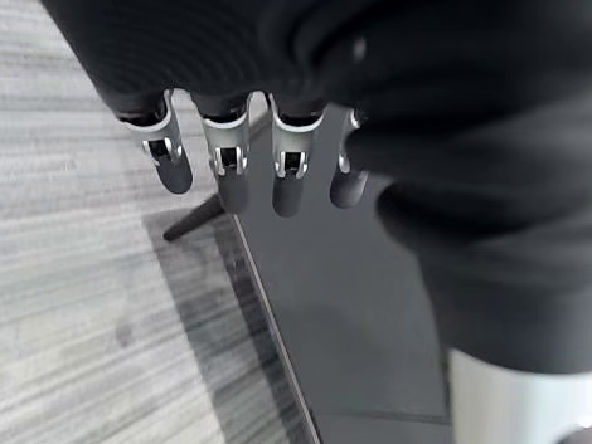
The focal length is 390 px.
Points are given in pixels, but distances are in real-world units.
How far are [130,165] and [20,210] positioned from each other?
197mm

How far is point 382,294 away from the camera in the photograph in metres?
0.414

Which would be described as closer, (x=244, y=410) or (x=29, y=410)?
(x=29, y=410)

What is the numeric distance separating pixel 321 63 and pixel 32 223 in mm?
634

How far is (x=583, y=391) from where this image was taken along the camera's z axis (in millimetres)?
65

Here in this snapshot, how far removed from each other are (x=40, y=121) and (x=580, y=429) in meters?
0.742

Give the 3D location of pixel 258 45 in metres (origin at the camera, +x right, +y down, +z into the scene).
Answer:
(-0.007, -0.030, 0.071)

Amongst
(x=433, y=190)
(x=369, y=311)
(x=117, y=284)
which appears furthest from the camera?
(x=117, y=284)

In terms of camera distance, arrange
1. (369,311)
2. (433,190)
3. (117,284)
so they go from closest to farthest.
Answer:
(433,190)
(369,311)
(117,284)

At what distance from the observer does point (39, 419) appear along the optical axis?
48.2cm

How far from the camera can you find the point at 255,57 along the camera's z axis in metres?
0.074

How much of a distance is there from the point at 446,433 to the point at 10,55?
80.5 cm

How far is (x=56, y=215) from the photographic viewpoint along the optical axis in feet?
1.925

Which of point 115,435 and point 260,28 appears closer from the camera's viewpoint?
point 260,28

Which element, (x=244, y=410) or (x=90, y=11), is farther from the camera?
(x=244, y=410)

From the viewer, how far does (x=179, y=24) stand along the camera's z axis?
7.0cm

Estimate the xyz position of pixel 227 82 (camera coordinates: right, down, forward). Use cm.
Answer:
(-1.4, -2.8, 8.2)

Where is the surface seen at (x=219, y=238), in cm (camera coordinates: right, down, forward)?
(-15.6, 3.4, 78.5)

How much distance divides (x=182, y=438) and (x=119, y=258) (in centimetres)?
31.6

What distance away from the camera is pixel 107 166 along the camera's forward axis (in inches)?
26.40

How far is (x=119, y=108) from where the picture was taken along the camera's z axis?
102 millimetres

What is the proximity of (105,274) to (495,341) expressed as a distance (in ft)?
2.092

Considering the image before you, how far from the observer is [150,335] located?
62.3 cm
